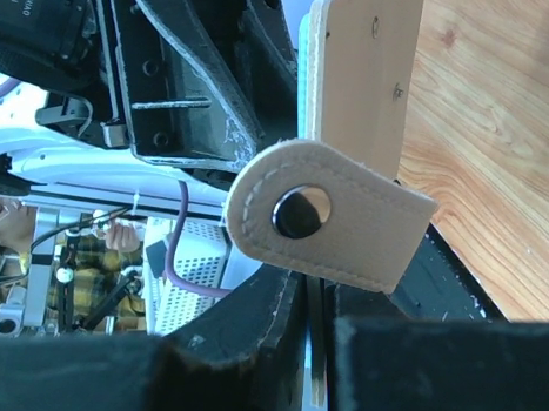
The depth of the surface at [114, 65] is 0.223 m.
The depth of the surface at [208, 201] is 0.864 m.
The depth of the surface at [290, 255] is 0.080 m.
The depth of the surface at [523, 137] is 0.268 m.
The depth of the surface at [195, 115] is 0.197 m.
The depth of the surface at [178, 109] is 0.209 m.
